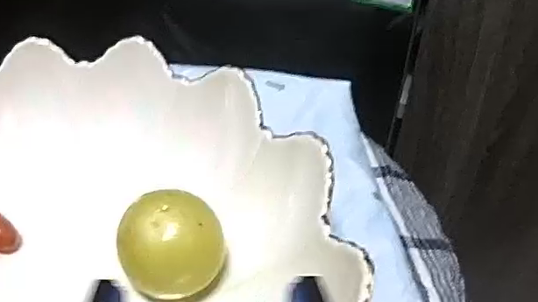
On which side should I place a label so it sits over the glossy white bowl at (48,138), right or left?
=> left
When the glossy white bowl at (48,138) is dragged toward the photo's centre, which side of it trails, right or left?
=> left
